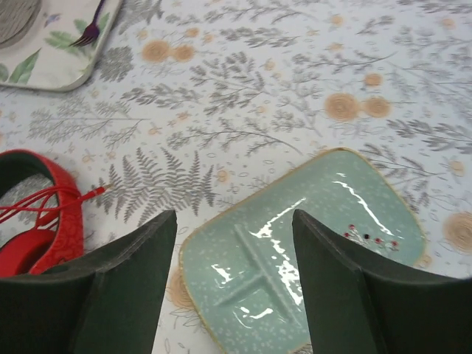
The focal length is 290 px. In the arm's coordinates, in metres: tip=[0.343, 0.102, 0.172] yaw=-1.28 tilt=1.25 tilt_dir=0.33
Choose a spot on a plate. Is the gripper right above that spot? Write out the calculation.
Plate: at (238, 262)
Going straight down, the gripper lands at: (251, 254)
Offset right in the picture: about -0.013 m
Offset up in the picture: about -0.008 m
Picture right, in the arm's axes = (cos(yaw), sin(yaw)) = (cos(-1.28), sin(-1.28)) = (0.287, -0.958)
Picture up, in the arm's axes = (-sin(yaw), cos(yaw)) = (0.958, 0.287)
Move = offset right * picture right + offset up * picture up = -0.013 * (0.287, -0.958) + (-0.008) * (0.958, 0.287) = (-0.011, 0.010) m
Target = tip + move = (0.343, 0.102) + (-0.011, 0.010) = (0.332, 0.112) m
Length of the move = sqrt((-0.011)^2 + 0.010^2) = 0.015 m
Lined up (within 0.02 m)? 0.015 < 0.02, so yes
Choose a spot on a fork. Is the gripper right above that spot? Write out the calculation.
Fork: at (91, 33)
Going straight down, the gripper lands at: (251, 254)
Offset right in the picture: about -0.229 m
Offset up in the picture: about 0.315 m
Picture right, in the arm's axes = (cos(yaw), sin(yaw)) = (cos(-1.28), sin(-1.28)) = (0.287, -0.958)
Picture up, in the arm's axes = (-sin(yaw), cos(yaw)) = (0.958, 0.287)
Move = offset right * picture right + offset up * picture up = -0.229 * (0.287, -0.958) + 0.315 * (0.958, 0.287) = (0.236, 0.310) m
Target = tip + move = (0.343, 0.102) + (0.236, 0.310) = (0.579, 0.412) m
Length of the move = sqrt(0.236^2 + 0.310^2) = 0.390 m
Lined up (within 0.02 m)? 0.390 >= 0.02, so no
